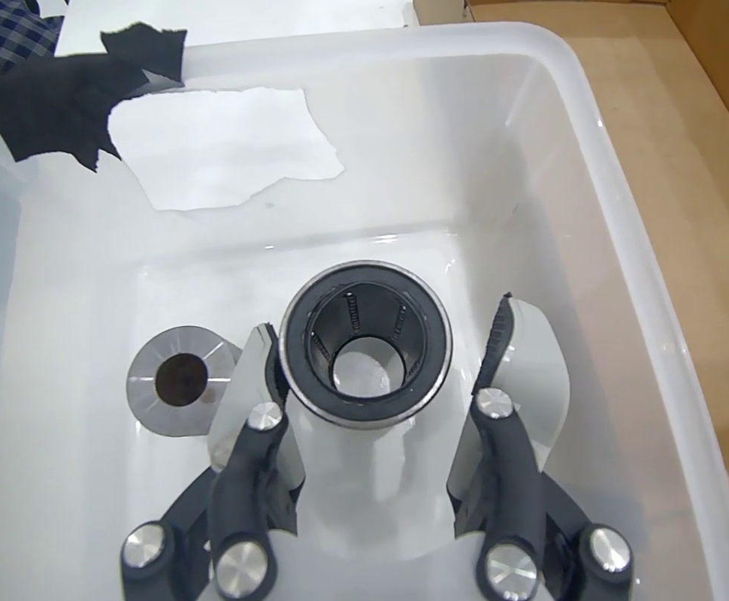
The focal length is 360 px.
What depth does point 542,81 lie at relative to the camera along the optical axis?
0.108 metres

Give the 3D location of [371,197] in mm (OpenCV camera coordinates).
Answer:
(2, -47, 169)

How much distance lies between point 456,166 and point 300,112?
0.221 ft

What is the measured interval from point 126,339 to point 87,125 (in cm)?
10.3

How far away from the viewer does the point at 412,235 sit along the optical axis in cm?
19.5

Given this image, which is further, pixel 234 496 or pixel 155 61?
pixel 155 61

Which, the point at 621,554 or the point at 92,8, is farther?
the point at 92,8

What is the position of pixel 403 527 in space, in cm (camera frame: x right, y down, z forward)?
(1.6, 10.0, 14.9)

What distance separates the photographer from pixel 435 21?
20.4cm

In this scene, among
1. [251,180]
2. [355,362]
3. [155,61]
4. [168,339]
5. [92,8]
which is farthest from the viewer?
[92,8]

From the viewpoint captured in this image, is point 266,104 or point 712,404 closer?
point 266,104

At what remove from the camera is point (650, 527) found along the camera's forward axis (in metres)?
0.076

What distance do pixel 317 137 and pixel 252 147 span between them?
0.024 m

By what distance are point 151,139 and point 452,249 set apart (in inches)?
5.38

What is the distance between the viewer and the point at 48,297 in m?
0.154

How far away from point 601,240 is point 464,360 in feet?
0.311

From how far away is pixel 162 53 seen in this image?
10.4 cm

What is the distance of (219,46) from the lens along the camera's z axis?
0.107m

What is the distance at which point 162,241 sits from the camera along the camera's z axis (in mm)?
182

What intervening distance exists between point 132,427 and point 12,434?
1.68 inches

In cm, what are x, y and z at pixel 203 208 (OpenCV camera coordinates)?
(-7.1, -4.0, 16.2)

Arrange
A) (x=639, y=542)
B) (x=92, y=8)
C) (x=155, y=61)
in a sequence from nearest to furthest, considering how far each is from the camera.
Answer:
(x=639, y=542) < (x=155, y=61) < (x=92, y=8)

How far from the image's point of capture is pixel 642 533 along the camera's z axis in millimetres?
79
